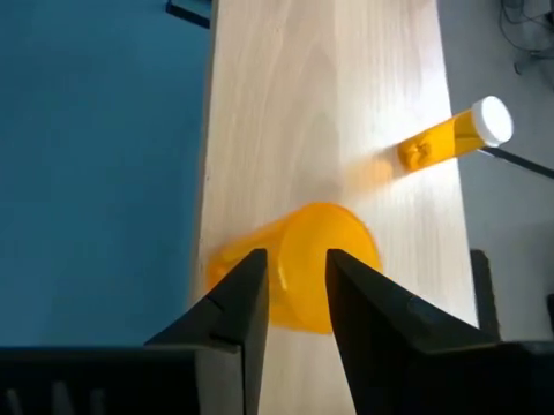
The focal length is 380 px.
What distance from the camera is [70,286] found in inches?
10.26

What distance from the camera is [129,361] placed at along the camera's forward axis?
0.034m

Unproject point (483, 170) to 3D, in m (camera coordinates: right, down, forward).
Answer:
(1.161, -0.211, 2.129)

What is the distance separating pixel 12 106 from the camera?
266mm

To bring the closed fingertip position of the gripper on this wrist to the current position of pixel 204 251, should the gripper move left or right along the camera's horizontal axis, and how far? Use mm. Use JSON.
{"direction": "left", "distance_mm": 40}

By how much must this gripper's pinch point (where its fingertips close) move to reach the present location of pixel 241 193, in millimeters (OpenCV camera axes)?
(-25, -25, 69)

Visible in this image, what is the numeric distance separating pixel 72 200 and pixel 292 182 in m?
0.176

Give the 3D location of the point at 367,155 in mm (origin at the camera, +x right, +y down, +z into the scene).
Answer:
(56, -32, 233)

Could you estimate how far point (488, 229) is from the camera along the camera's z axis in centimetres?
201.9

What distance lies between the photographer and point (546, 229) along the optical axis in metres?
2.328

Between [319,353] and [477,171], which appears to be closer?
[319,353]

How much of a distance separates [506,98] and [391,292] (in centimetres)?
290.6

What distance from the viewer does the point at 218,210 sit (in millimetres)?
171

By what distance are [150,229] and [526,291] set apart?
2335mm

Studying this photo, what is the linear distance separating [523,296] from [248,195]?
7.674ft

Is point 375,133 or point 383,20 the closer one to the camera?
point 375,133

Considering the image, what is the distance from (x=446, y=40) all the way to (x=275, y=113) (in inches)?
98.36

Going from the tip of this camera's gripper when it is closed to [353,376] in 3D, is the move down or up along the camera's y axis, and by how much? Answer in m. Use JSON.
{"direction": "down", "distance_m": 0.023}

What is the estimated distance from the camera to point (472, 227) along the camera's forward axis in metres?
1.953

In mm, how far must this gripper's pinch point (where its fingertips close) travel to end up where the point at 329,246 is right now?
21

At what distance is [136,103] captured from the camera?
0.314 meters

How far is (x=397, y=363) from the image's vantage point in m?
0.067

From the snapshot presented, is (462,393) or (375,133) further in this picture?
(375,133)

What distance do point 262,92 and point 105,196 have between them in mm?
159

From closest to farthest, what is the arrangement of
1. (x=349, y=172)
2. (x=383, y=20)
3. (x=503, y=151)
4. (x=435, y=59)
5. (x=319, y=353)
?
(x=319, y=353) < (x=349, y=172) < (x=383, y=20) < (x=435, y=59) < (x=503, y=151)

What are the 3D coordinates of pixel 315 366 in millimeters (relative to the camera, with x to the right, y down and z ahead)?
(19, 76, 181)

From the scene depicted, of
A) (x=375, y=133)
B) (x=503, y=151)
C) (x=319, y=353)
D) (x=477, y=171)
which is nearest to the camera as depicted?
(x=319, y=353)
